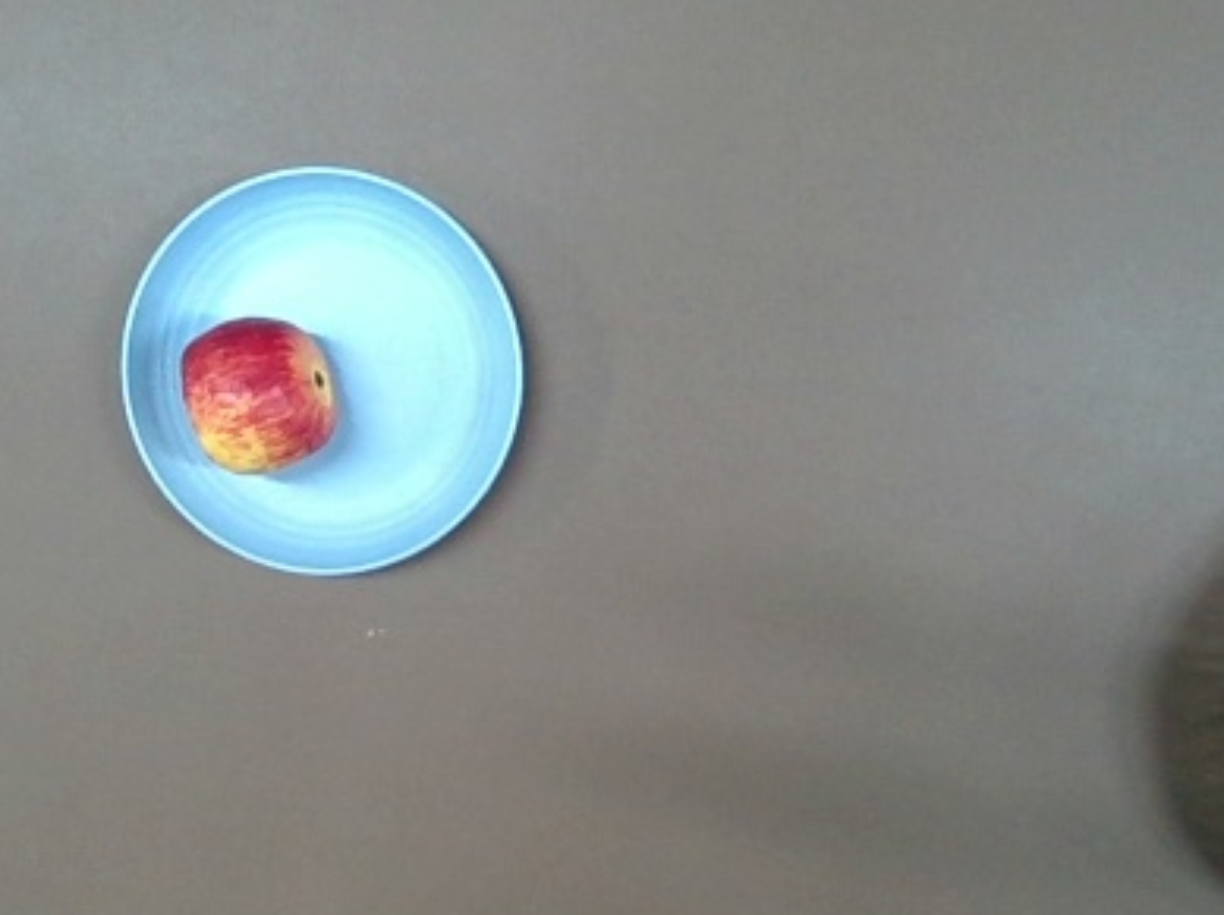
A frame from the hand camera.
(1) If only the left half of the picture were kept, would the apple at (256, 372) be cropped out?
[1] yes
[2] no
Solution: 2
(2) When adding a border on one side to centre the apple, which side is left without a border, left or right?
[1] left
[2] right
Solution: 2
